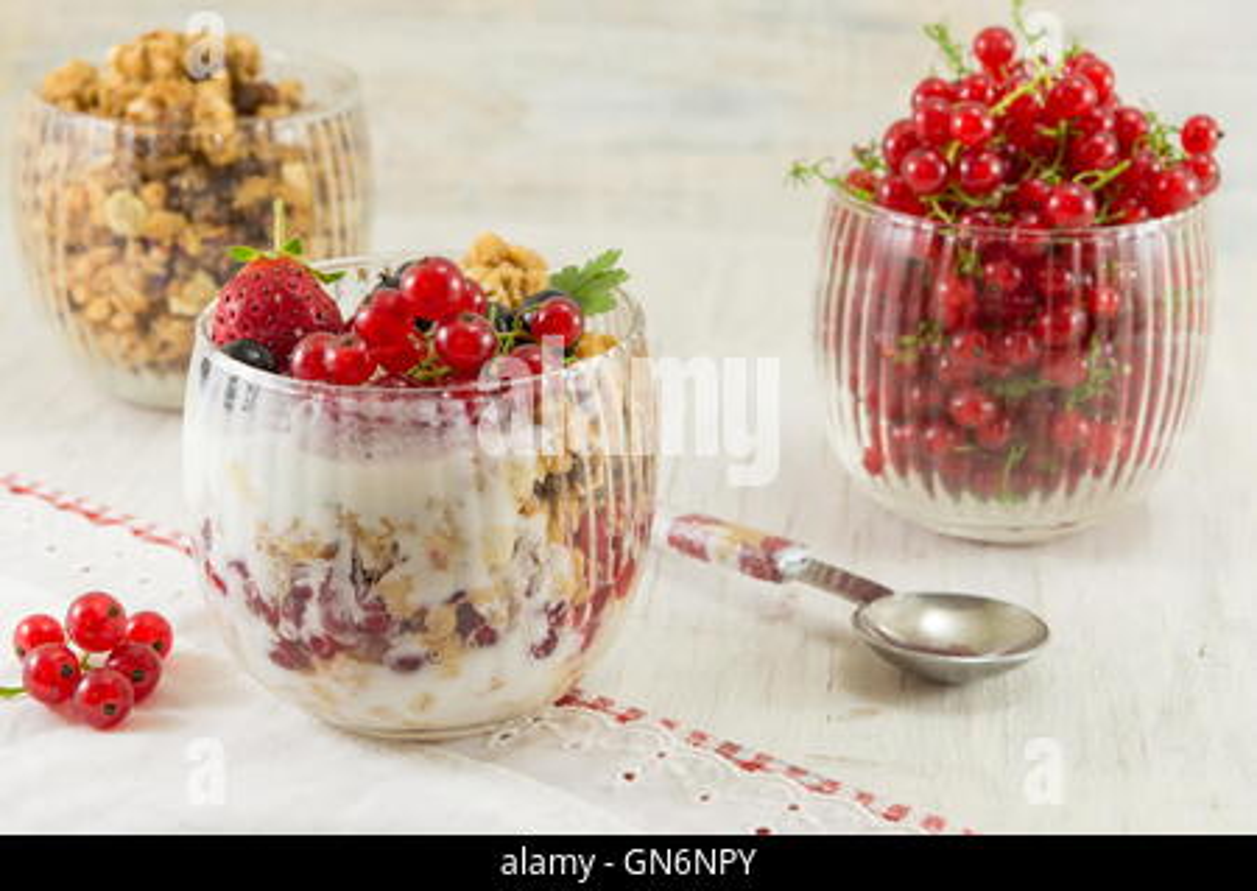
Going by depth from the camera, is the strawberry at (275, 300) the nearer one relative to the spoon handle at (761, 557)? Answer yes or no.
yes
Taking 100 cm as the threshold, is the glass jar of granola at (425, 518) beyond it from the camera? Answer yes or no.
no
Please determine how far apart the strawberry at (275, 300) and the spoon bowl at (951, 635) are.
approx 14.7 cm
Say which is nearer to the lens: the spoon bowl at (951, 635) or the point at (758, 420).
Going with the spoon bowl at (951, 635).
